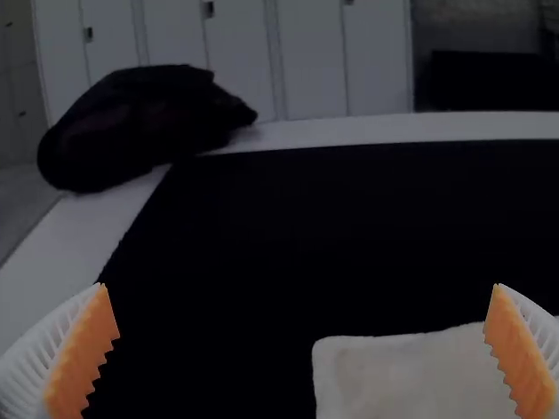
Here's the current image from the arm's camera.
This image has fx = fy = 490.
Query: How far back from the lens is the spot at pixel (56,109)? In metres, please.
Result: 3.743 m
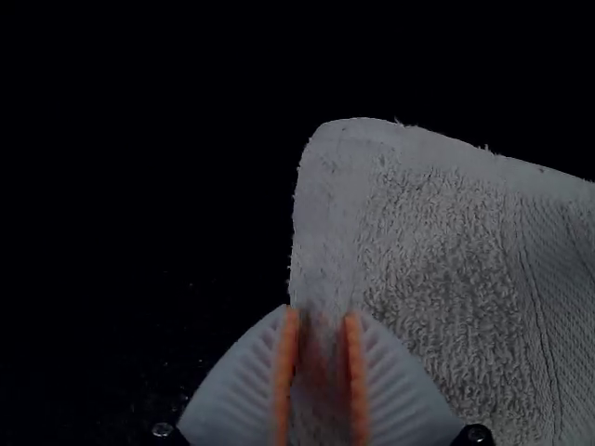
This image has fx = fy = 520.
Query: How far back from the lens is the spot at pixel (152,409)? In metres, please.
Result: 0.170 m
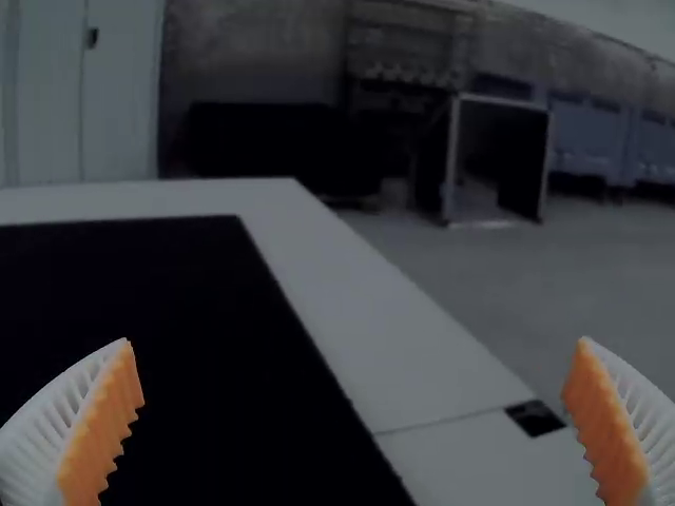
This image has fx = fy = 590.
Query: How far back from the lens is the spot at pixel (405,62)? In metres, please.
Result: 4.303 m
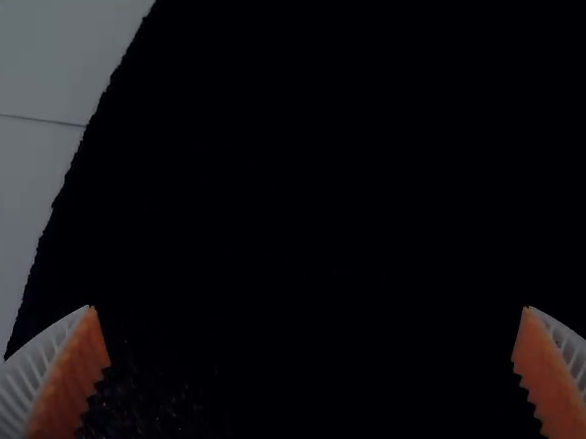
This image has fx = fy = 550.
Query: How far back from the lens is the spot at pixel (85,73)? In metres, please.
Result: 0.294 m
